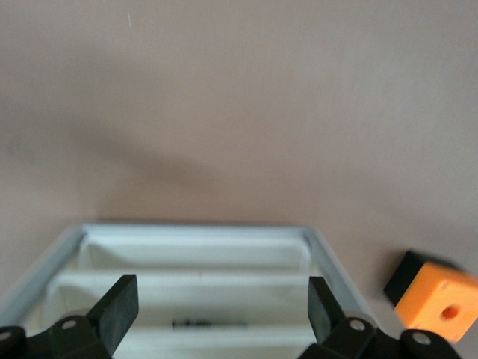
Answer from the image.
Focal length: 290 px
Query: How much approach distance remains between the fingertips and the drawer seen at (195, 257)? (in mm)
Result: 172 mm
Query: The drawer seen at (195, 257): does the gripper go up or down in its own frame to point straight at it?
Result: down
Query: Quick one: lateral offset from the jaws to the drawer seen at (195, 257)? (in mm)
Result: 44 mm left
